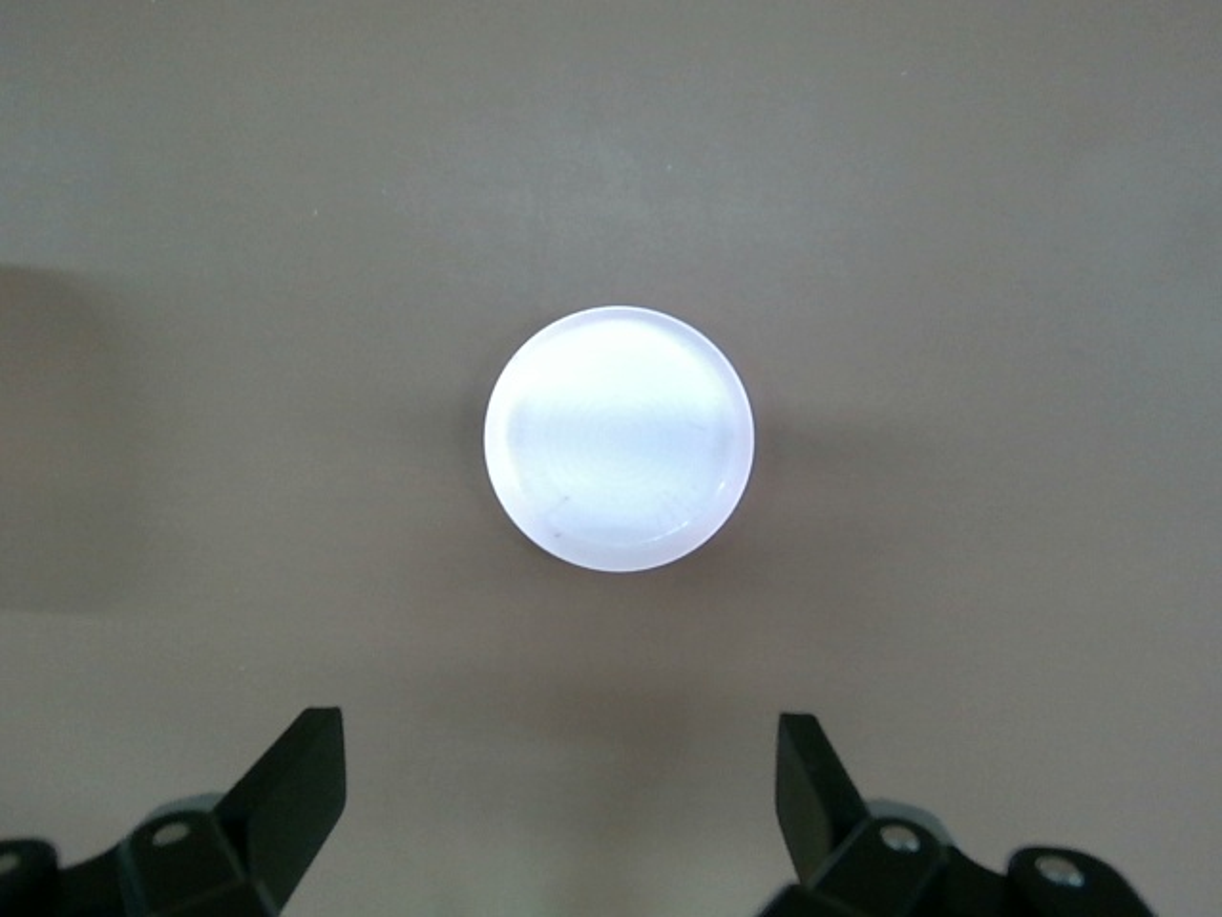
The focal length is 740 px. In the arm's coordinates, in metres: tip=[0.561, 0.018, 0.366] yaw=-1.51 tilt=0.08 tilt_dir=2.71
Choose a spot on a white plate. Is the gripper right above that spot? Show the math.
White plate: pixel (617, 425)
Going straight down, the gripper lands at: (614, 452)
Error right in the picture ≈ 0.003 m
Error up in the picture ≈ 0.019 m
Picture right, in the arm's axes = (cos(yaw), sin(yaw)) = (cos(-1.51), sin(-1.51)) = (0.061, -0.998)
Picture up, in the arm's axes = (-sin(yaw), cos(yaw)) = (0.998, 0.061)
Move = error right * picture right + error up * picture up = 0.003 * (0.061, -0.998) + 0.019 * (0.998, 0.061) = (0.019, -0.002) m
Goal = tip + move = (0.561, 0.018) + (0.019, -0.002) = (0.580, 0.016) m
Length of the move = sqrt(0.019^2 + (-0.002)^2) = 0.019 m
Lined up (within 0.02 m)? 0.019 < 0.02, so yes
